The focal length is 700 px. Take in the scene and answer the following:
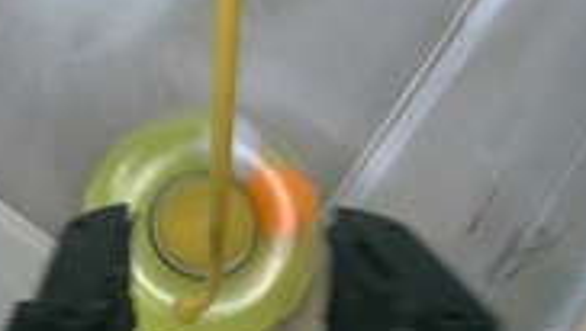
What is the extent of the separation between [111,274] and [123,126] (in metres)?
0.217

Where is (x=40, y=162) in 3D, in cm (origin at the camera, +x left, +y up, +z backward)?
(10.9, 0.2, -29.1)

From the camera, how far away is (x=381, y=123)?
30.6 centimetres

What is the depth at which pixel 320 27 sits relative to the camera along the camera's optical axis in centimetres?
30.8

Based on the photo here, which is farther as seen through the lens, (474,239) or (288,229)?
(288,229)

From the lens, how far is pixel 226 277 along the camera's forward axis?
0.806 ft

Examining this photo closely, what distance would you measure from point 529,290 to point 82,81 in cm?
22.6

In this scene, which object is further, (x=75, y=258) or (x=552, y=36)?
(x=552, y=36)

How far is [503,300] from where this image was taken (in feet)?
0.407

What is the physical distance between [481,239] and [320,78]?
160 mm

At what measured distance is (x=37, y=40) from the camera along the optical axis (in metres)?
0.296

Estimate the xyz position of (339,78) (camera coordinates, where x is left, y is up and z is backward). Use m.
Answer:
(-0.018, 0.036, -0.307)

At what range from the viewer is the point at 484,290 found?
0.439ft

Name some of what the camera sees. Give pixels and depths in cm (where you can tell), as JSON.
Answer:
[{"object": "round yellow-green toy", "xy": [255, 310], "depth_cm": 24.6}, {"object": "yellow cord", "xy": [230, 1]}]

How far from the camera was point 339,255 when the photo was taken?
0.321 ft

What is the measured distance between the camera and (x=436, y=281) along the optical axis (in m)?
0.086

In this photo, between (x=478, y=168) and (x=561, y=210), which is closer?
(x=561, y=210)

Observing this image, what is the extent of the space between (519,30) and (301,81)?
88 mm
